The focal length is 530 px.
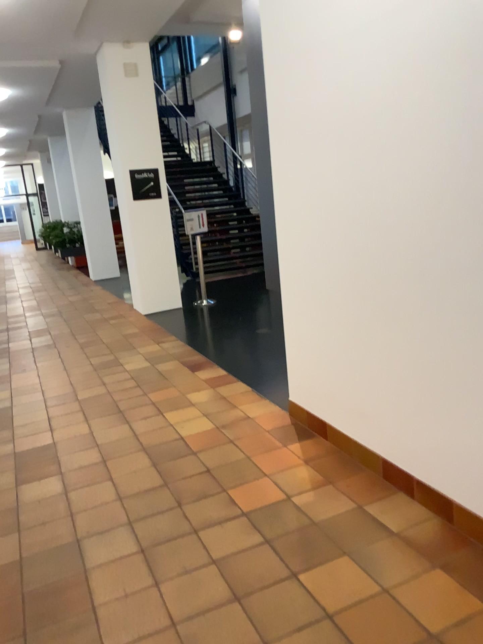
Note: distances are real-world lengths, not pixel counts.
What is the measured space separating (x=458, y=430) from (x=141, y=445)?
2.03 m

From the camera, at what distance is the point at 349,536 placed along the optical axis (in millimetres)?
2336

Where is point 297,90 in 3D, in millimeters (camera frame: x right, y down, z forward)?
(305, -1213, 2863)

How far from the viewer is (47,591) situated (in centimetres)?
219

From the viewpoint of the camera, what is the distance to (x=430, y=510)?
95.1 inches

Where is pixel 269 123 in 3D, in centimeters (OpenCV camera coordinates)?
(17, -115, 318)

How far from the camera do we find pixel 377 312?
8.40ft

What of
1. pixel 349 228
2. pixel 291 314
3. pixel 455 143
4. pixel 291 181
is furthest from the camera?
pixel 291 314

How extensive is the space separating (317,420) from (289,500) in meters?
0.81

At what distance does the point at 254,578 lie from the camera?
2.13 meters

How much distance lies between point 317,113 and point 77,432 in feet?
8.65

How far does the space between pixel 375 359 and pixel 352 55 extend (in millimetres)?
1430

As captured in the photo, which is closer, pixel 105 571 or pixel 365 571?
pixel 365 571

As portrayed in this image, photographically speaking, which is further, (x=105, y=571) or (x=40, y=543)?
(x=40, y=543)

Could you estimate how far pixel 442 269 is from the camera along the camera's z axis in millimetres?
2119

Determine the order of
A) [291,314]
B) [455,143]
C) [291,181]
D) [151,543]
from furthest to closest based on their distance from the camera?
1. [291,314]
2. [291,181]
3. [151,543]
4. [455,143]

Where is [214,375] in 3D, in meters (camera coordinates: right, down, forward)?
(-0.24, 0.53, 4.70)

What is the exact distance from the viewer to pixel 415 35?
2033mm

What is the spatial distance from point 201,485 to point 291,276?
1343 mm

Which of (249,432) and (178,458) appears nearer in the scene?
(178,458)

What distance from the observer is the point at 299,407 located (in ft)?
11.5

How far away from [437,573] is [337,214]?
1684 mm

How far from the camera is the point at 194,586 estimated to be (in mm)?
2127
